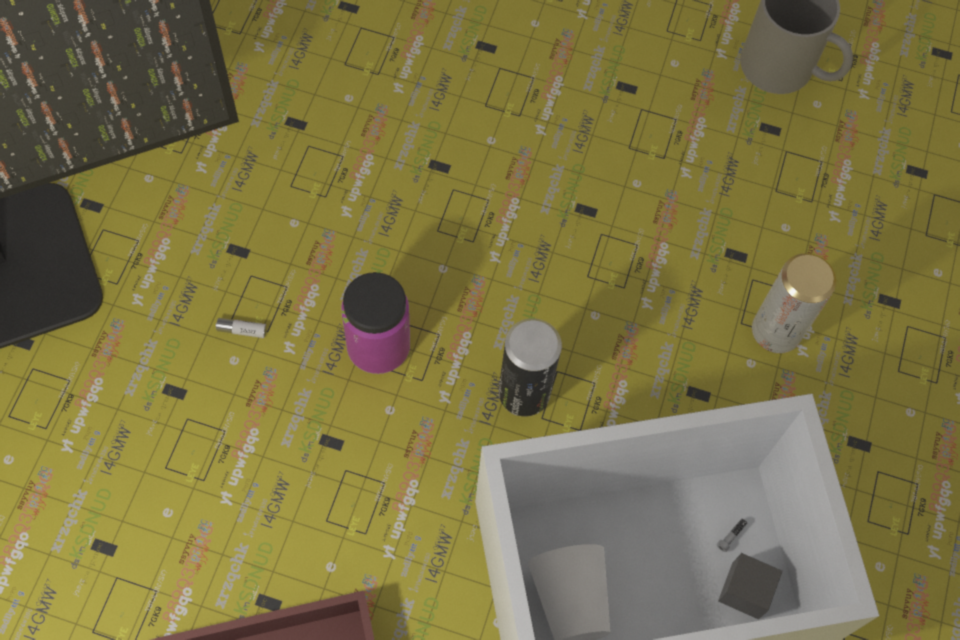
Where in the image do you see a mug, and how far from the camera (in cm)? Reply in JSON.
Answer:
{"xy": [788, 52], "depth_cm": 142.3}

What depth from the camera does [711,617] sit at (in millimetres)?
1243

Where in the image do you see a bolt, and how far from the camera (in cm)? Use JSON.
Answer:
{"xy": [731, 536], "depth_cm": 126.5}

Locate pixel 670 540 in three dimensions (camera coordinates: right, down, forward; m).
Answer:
(0.187, 0.216, 1.272)

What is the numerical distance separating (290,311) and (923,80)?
77.8cm

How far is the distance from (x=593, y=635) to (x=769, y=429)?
0.25m

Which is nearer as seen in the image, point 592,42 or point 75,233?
point 75,233

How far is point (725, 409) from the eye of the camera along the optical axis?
115.1cm

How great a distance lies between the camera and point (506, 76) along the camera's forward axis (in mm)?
1490

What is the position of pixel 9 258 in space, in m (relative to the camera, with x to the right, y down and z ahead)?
(-0.494, -0.065, 1.362)

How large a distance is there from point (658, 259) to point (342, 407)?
1.232 feet

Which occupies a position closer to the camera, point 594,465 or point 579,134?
point 594,465

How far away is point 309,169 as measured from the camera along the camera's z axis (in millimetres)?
1431

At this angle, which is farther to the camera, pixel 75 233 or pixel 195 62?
pixel 75 233

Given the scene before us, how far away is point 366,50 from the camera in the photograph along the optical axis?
1.50 metres

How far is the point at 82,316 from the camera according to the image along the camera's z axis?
4.395ft

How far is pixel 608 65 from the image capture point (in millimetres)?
1502

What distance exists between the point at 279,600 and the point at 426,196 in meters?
0.46

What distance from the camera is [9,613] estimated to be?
122.3cm
